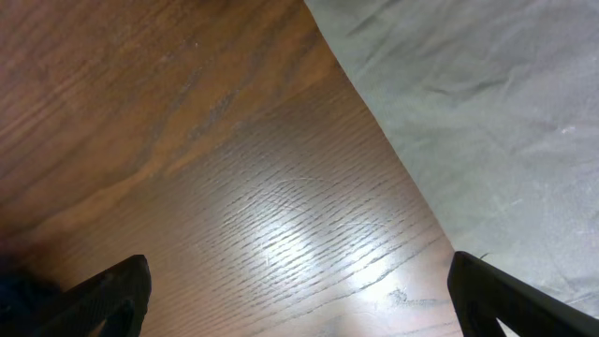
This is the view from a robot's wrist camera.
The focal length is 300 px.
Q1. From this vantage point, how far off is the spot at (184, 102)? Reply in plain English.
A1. The spot at (184, 102) is at a depth of 20.6 centimetres.

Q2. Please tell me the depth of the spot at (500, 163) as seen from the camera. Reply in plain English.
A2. From the lens, the spot at (500, 163) is about 21.2 centimetres away.

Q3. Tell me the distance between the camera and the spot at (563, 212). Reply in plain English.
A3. The distance from the camera to the spot at (563, 212) comes out to 22.3 centimetres.

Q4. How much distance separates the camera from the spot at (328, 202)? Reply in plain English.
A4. From the lens, the spot at (328, 202) is about 22.6 centimetres away.

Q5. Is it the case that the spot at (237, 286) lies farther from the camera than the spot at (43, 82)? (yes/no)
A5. Yes

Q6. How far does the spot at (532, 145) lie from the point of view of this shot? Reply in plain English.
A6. The spot at (532, 145) is at a depth of 20.7 centimetres.

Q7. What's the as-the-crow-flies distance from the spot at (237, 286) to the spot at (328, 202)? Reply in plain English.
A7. Measured point to point, the spot at (237, 286) and the spot at (328, 202) are 10.7 centimetres apart.

